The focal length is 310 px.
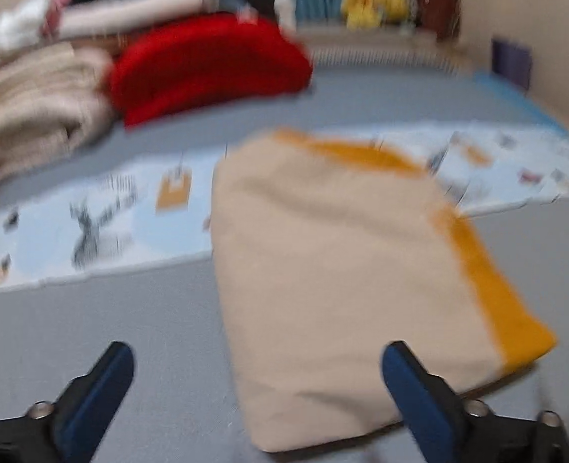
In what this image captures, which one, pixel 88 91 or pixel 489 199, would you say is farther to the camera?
pixel 88 91

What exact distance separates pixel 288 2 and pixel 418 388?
144.7 centimetres

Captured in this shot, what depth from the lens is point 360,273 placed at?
254mm

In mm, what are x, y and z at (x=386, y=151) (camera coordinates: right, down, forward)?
(139, -110, 396)

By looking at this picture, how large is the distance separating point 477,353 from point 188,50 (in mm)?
821

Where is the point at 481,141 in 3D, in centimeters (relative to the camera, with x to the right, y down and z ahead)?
(46.2, -21.7, 59.6)

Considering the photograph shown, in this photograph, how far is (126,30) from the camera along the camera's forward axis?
2.196 feet

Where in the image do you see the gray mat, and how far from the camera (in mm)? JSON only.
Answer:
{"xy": [84, 341], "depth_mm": 296}

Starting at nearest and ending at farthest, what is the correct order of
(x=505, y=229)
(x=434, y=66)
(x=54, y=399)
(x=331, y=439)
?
(x=331, y=439) < (x=54, y=399) < (x=505, y=229) < (x=434, y=66)

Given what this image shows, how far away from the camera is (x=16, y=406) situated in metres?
0.219

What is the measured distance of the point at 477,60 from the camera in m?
1.120

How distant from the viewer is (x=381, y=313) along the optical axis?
22.3 centimetres

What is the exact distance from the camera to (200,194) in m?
0.498

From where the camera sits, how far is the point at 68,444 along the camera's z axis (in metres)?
0.052

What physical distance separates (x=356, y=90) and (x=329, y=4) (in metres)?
1.160

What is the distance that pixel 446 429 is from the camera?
0.063 meters

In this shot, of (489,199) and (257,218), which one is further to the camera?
(489,199)

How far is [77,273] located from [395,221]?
1.418 ft
